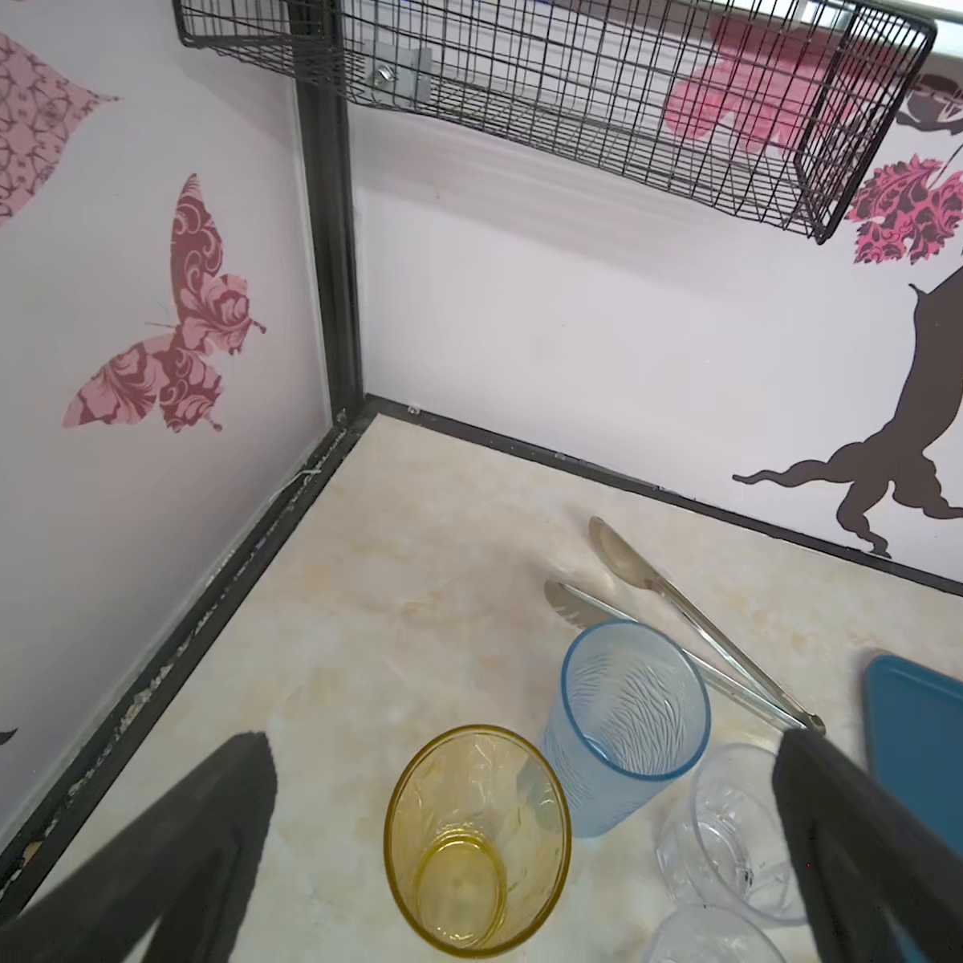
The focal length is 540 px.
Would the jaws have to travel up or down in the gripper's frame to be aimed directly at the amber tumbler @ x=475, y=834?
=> down
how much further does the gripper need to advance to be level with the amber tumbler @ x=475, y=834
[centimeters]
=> 14.4cm
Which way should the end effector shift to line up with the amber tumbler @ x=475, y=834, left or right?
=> left
